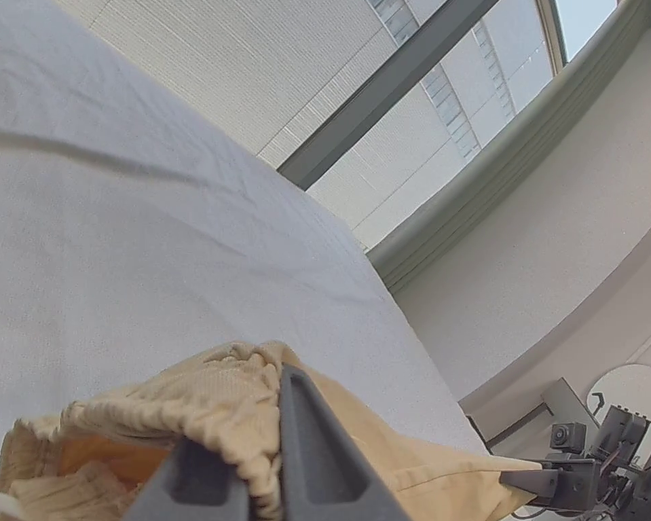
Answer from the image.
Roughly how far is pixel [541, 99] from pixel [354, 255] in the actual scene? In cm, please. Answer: Best guess: 141.9 cm.
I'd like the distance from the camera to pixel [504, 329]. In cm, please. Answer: The camera is 194.8 cm from pixel [504, 329].
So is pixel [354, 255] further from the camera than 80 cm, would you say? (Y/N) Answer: Y
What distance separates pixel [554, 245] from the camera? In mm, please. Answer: It's roughly 1910 mm from the lens.
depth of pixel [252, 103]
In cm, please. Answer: 127.3 cm.
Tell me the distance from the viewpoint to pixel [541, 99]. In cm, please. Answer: 172.4 cm, roughly.
